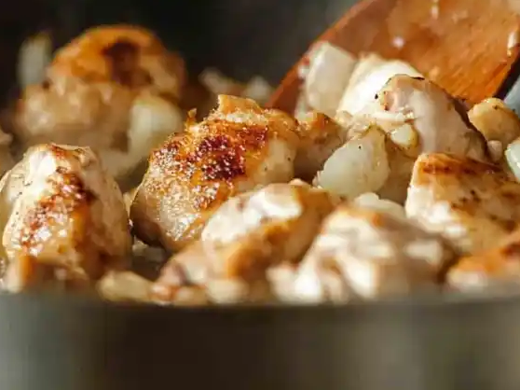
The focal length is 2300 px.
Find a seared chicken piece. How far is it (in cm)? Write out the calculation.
Pixel: (246, 243)
Endpoints: (161, 299), (325, 192)
Apparent size = √((325 − 161)² + (299 − 192)²) = 196 px
Actual size ≈ 4.0 cm
Depth = focal length × actual size / apparent size = 2300 × 4.0 / 196 = 46.9 cm
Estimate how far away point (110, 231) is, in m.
0.508
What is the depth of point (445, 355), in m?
0.426
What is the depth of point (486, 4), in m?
0.596
